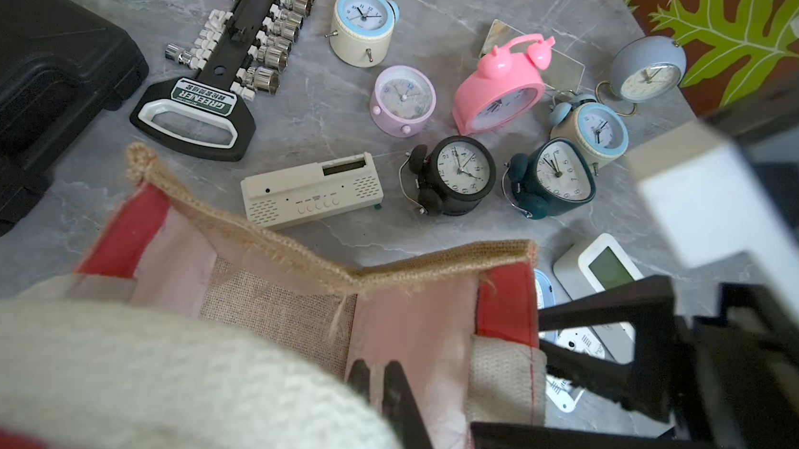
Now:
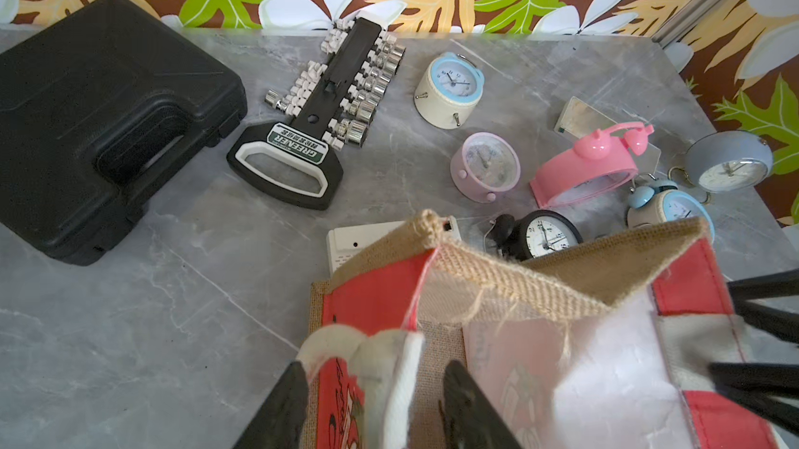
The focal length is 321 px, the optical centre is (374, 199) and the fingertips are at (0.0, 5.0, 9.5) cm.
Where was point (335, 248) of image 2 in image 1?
[248, 197]
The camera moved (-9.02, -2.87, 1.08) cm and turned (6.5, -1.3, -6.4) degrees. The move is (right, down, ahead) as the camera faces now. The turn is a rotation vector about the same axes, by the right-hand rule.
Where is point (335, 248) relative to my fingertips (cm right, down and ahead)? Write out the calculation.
Same point in image 1: (248, 197)
Lens distortion: small
With the camera's turn undone = (248, 197) rotated by (-6.5, 1.3, 6.4) degrees = (255, 220)
Disparity in x = 255 - 335 = -80 px
Pixels from centre = 255 - 374 = -119 px
Depth = (focal length * move right - pixels from centre * move ahead) / disparity = (321 * (-9.02) - (-119) * 1.08) / (-80) = (-2895.42 - (-128.52)) / (-80) = -2766.9 / (-80) = 34.6 cm
Right of the camera ≈ -4.1 cm
Down from the camera ≈ 5.0 cm
Offset = (right, down, depth) - fingertips = (-4.1, 5.0, 34.6) - (0.0, 5.0, 9.5) = (-4.1, 0.0, 25.1) cm
Would the fingertips close on that exact spot? no
